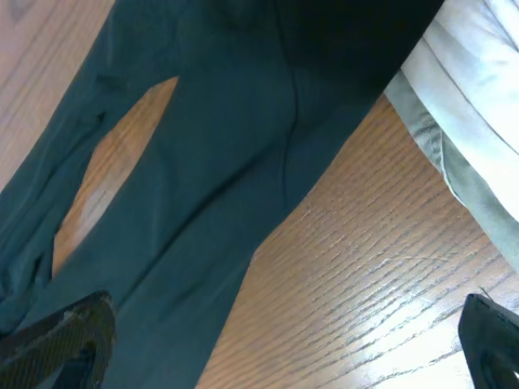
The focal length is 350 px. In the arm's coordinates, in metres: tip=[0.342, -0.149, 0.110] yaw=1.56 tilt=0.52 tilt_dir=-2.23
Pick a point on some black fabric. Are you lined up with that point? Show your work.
Black fabric: at (283, 65)
Going straight down, the gripper lands at: (372, 230)
Offset right in the image ≈ -0.055 m
Offset up in the image ≈ 0.096 m
Image right, in the arm's axes = (cos(yaw), sin(yaw)) = (cos(1.56), sin(1.56)) = (0.011, 1.000)
Image up, in the arm's axes = (-sin(yaw), cos(yaw)) = (-1.000, 0.011)
Move = offset right * image right + offset up * image up = -0.055 * (0.011, 1.000) + 0.096 * (-1.000, 0.011) = (-0.097, -0.054) m
Target = tip + move = (0.342, -0.149) + (-0.097, -0.054) = (0.245, -0.203) m
Length of the move = sqrt((-0.097)^2 + (-0.054)^2) = 0.111 m
Lined up (within 0.02 m)? 0.111 >= 0.02, so no
